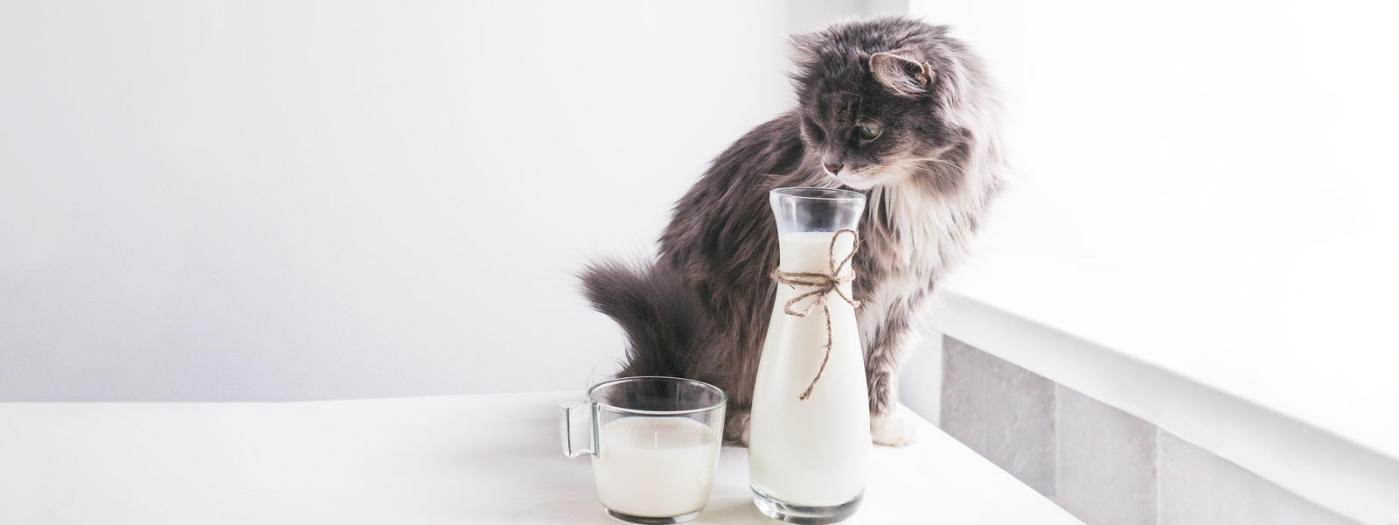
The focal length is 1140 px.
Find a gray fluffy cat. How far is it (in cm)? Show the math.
Position in the image: (830, 139)
Edge pixels: (624, 374), (977, 59)
Apparent size = sqrt((977 - 624)^2 + (374 - 59)^2) = 473 px
Actual size: about 36.7 cm
Distance from the camera = focal length * actual size / apparent size = 1140 * 36.7 / 473 = 88.5 cm
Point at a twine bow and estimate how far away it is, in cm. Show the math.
Position in the image: (820, 294)
Edge pixels: (801, 399), (837, 230)
Apparent size = sqrt((837 - 801)^2 + (399 - 230)^2) = 173 px
Actual size: about 11.6 cm
Distance from the camera = focal length * actual size / apparent size = 1140 * 11.6 / 173 = 76.4 cm
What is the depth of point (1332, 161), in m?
0.986
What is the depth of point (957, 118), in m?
0.821
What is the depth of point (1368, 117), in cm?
94.7
